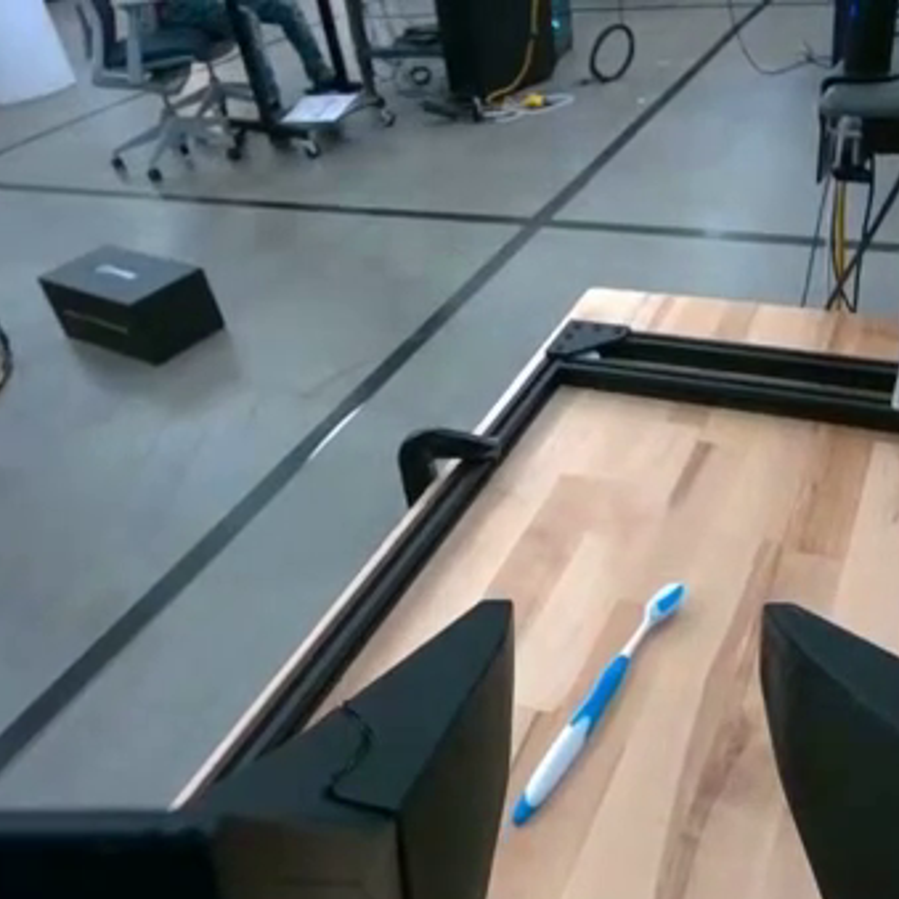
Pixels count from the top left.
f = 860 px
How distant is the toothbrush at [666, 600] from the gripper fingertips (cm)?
43.6cm

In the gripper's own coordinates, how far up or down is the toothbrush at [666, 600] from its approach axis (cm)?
down: 19.6cm

